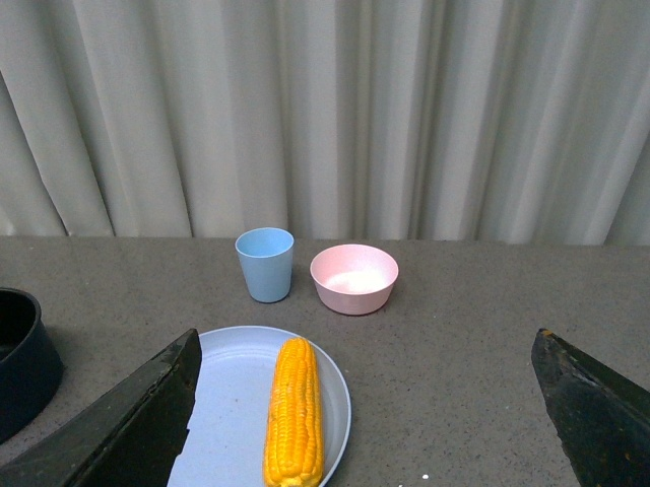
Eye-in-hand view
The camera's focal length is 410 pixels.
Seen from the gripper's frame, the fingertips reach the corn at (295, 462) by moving 0.03 metres left, 0.23 metres down and 0.11 metres forward.
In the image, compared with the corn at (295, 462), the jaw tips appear higher.
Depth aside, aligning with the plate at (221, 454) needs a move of 0.10 metres left and 0.27 metres down.
